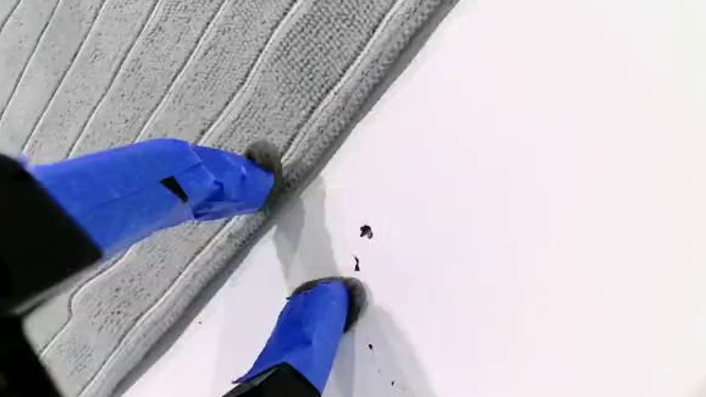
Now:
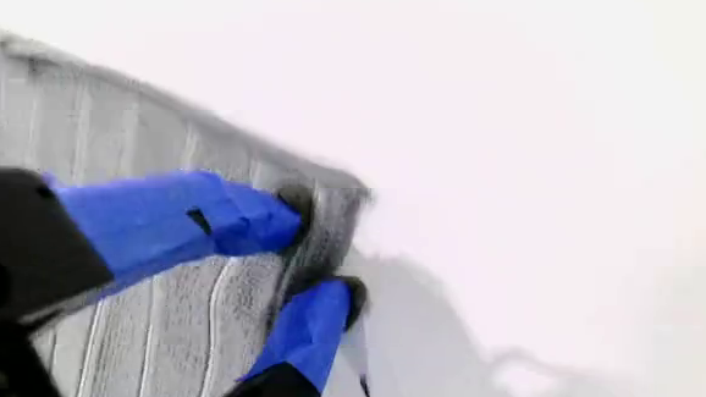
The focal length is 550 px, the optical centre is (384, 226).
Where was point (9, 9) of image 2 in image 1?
out of view
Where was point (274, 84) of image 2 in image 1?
out of view
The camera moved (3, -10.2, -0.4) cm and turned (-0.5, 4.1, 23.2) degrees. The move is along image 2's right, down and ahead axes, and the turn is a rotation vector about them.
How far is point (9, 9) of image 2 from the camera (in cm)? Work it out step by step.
In image 1: out of view, so can't triangulate
Depth ≈ 19.7 cm
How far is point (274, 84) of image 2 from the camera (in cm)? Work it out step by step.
In image 1: out of view, so can't triangulate
Depth ≈ 15.1 cm
